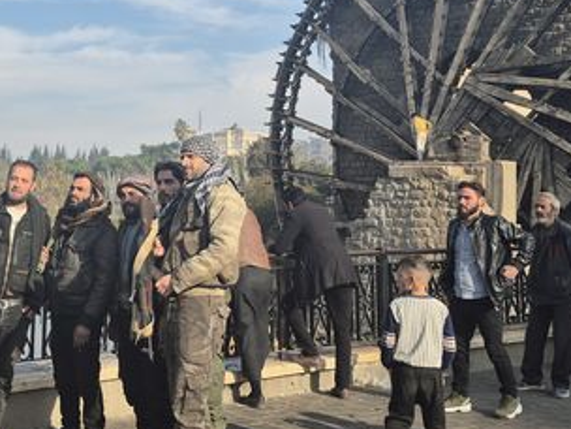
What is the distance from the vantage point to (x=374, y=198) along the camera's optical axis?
670 inches

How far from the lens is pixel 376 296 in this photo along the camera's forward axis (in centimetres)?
880

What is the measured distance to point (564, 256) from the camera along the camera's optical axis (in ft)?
25.2

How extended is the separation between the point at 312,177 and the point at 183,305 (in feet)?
56.5

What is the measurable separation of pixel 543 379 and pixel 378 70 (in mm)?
13874

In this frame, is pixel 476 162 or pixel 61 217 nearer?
pixel 61 217

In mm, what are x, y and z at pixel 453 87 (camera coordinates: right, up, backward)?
(3345, 2591, -18701)

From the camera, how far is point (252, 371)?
22.7 feet

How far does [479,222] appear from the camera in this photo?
687 cm

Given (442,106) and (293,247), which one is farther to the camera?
(442,106)

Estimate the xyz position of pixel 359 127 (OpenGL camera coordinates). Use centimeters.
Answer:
(174, 212, -2193)

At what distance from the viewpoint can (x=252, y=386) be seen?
701 centimetres

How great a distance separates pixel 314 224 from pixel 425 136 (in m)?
11.3

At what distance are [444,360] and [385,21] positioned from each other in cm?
1612

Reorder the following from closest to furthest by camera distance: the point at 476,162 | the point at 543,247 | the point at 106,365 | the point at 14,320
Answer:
the point at 14,320 → the point at 106,365 → the point at 543,247 → the point at 476,162

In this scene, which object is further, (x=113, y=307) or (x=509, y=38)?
(x=509, y=38)

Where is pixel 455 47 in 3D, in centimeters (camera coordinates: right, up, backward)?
(368, 367, -2021)

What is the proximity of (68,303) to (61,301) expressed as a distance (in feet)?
0.16

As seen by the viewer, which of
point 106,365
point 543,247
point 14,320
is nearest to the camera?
point 14,320

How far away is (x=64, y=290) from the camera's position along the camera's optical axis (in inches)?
207

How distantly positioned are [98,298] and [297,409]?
235 centimetres

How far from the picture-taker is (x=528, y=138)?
18.8 metres

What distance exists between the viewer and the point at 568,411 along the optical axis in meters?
7.49
